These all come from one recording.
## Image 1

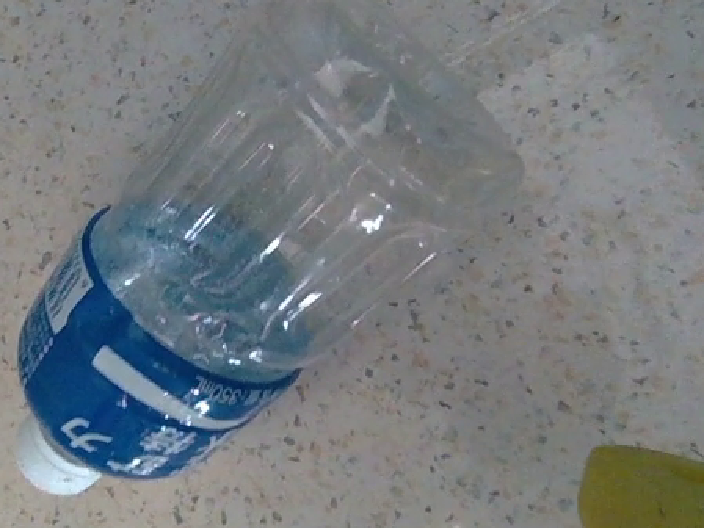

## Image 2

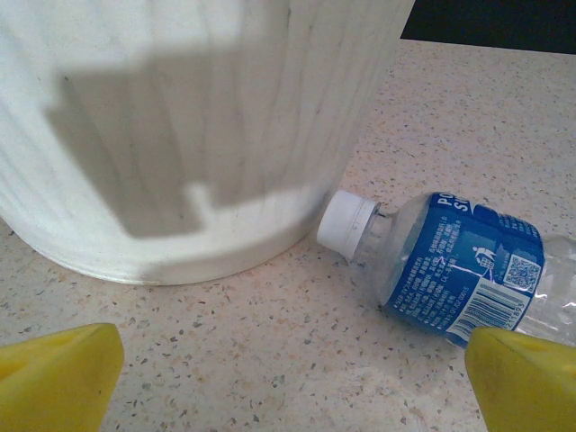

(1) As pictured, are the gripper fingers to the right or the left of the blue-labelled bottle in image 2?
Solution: left
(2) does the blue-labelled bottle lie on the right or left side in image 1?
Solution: left
